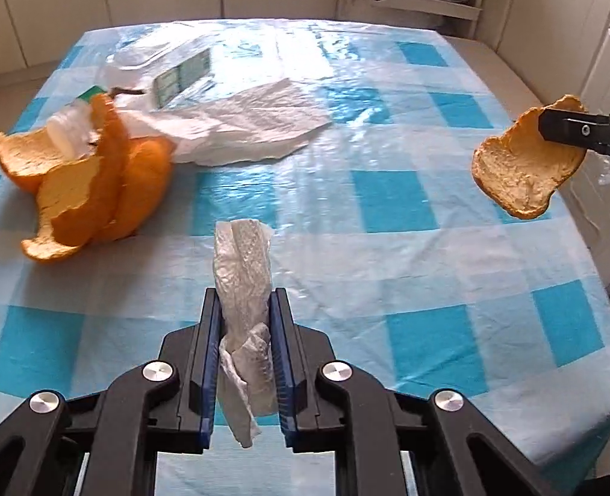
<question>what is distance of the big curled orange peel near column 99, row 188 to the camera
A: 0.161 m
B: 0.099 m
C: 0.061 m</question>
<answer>A</answer>
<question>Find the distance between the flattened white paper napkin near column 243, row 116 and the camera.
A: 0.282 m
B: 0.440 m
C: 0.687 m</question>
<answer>A</answer>
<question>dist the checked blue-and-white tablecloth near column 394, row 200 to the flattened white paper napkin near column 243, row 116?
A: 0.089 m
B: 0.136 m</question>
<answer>B</answer>
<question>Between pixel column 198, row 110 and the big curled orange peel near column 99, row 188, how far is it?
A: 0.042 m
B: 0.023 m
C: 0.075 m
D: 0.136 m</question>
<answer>D</answer>
